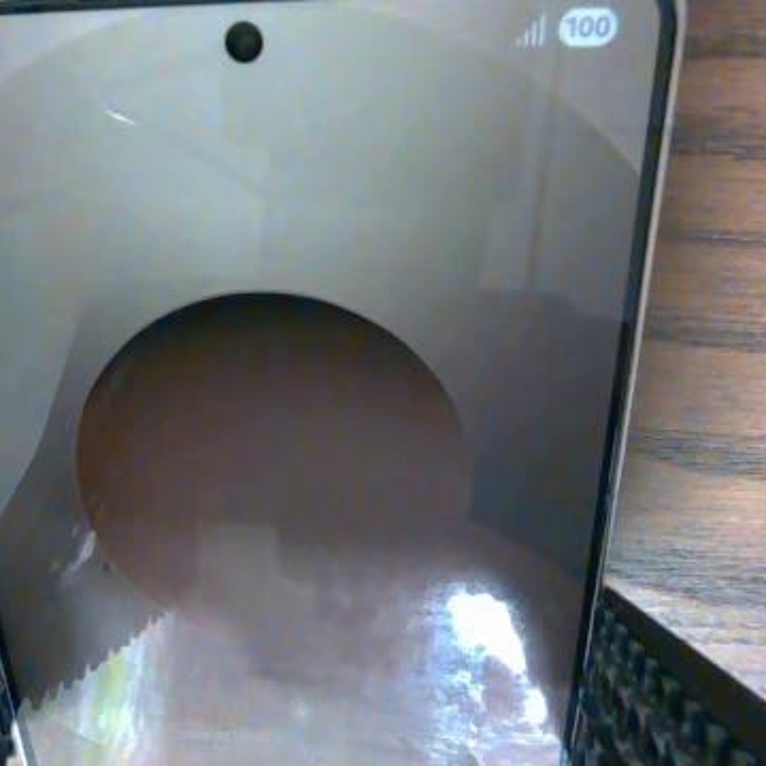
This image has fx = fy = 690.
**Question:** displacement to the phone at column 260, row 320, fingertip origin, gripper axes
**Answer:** Move the gripper 0.4 cm left, 4.5 cm up and 0.1 cm forward.

